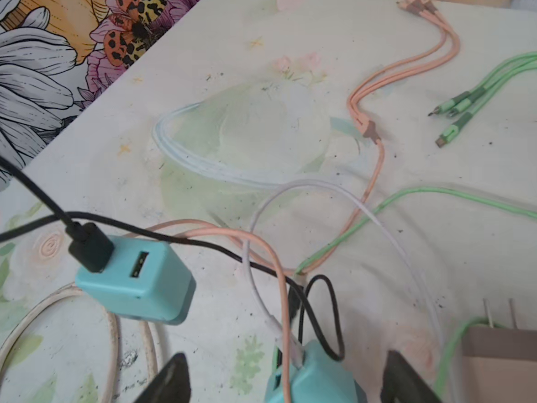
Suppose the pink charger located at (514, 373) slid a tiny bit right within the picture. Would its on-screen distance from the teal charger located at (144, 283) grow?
Yes.

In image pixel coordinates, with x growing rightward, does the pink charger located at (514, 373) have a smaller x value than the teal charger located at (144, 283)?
No.

